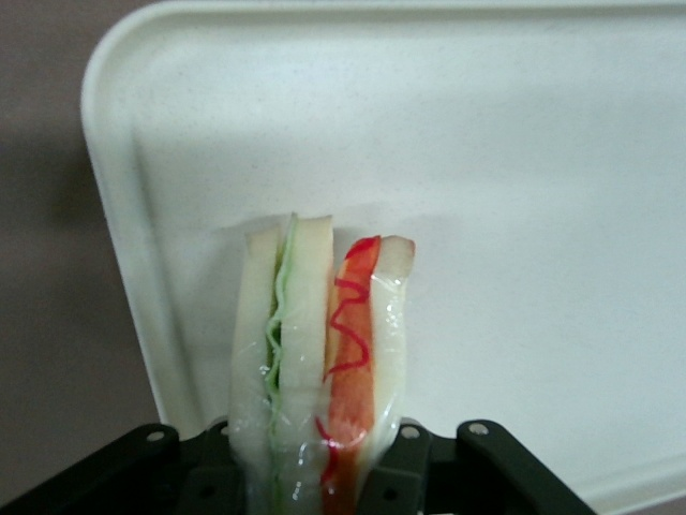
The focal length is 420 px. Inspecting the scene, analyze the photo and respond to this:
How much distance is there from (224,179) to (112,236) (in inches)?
1.66

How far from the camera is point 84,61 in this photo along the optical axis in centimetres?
12.4

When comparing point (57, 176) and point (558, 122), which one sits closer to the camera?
point (57, 176)

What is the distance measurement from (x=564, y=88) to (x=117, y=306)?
189 mm

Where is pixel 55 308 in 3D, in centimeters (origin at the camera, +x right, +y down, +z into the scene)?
(-10.2, 1.6, 14.5)

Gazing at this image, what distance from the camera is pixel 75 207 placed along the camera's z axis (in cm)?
13.6

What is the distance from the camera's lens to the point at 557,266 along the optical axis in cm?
18.8

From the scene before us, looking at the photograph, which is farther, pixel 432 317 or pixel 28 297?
pixel 432 317

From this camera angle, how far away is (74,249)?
5.52 inches

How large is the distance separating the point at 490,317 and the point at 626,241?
7.5 cm

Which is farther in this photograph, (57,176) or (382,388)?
(57,176)

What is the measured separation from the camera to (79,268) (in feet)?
0.468

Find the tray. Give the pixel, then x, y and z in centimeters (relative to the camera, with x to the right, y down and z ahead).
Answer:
(557, 161), at (8.8, -4.2, 17.2)

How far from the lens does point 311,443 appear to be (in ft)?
0.306

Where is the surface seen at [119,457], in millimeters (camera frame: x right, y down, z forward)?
(-52, 44, 94)

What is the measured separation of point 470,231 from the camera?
6.77 inches

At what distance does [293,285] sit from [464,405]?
129 mm

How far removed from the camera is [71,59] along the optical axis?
0.124 m
